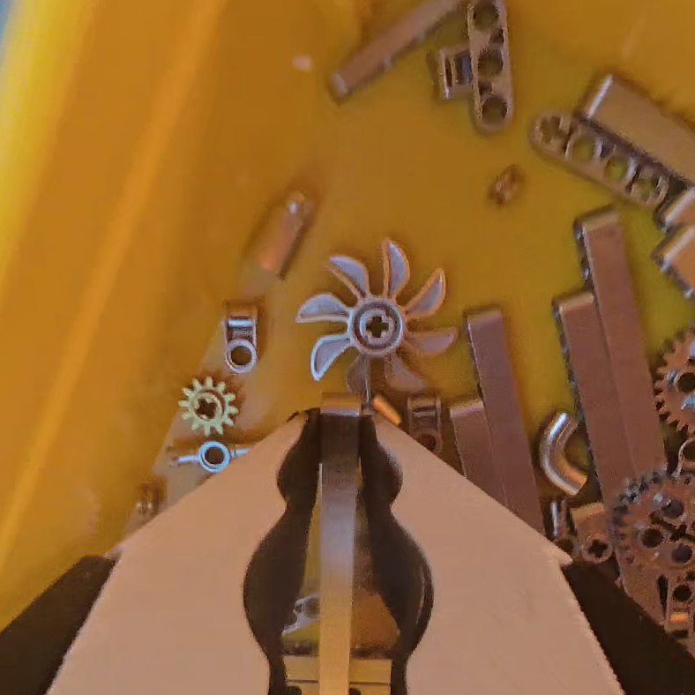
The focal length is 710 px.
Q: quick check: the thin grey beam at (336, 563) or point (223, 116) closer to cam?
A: point (223, 116)
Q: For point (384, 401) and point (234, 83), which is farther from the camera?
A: point (384, 401)
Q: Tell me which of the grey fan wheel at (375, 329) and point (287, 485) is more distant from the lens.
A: grey fan wheel at (375, 329)
